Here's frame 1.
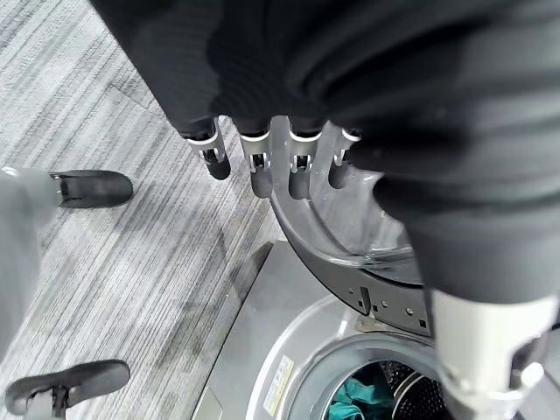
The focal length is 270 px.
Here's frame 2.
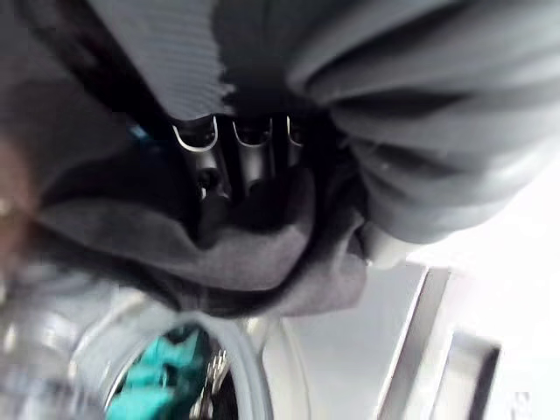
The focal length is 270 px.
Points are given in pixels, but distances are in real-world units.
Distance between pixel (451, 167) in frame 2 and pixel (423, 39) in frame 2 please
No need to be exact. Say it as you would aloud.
three centimetres
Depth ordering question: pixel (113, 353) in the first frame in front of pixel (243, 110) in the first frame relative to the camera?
no
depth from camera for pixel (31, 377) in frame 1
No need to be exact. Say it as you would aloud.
forty-seven centimetres
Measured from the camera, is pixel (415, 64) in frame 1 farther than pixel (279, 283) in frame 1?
no
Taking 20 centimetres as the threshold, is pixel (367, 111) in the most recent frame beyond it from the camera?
no
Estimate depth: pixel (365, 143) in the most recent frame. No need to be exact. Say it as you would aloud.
seven centimetres
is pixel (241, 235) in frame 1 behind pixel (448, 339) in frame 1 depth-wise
yes
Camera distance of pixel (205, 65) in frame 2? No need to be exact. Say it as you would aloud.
eight centimetres
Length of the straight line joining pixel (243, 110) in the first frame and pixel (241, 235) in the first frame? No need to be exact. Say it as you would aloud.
fifty-five centimetres
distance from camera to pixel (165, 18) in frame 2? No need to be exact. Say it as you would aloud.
six centimetres
